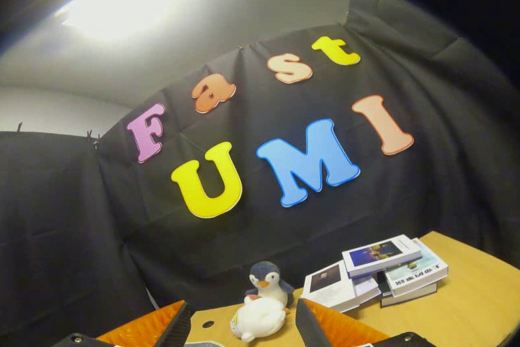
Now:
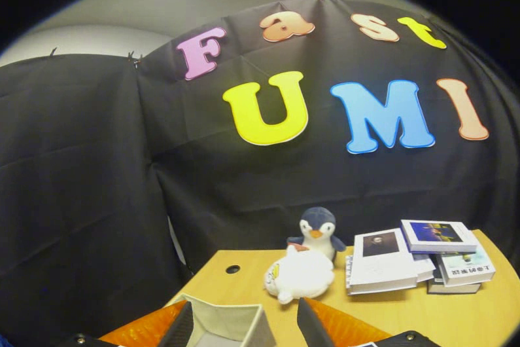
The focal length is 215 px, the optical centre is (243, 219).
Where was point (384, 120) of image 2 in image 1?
[307, 167]
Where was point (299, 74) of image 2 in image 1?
[228, 144]
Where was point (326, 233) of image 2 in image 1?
[271, 281]
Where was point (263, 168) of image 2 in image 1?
[216, 235]
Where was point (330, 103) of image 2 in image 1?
[259, 166]
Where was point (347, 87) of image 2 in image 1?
[270, 145]
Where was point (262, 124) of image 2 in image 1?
[206, 199]
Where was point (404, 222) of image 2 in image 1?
[344, 254]
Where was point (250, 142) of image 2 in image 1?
[200, 216]
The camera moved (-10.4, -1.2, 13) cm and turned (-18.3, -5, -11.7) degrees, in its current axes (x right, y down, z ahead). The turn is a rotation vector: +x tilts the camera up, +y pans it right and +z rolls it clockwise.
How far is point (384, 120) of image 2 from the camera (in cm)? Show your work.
Same point in image 1: (307, 167)
Lens distortion: too large to triangulate
Depth by eye ≈ 56.2 cm
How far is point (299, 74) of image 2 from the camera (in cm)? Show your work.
Same point in image 1: (228, 144)
Lens distortion: too large to triangulate
Depth by eye ≈ 61.3 cm
